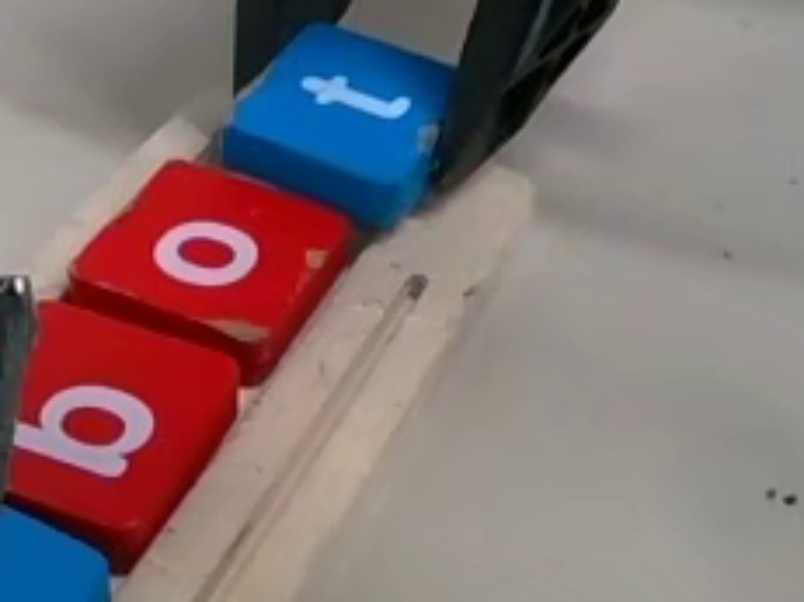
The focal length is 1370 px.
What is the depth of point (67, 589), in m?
0.151
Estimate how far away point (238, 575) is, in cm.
16.4
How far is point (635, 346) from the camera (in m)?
0.206
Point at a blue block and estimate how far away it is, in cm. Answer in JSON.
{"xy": [339, 120], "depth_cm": 21.0}
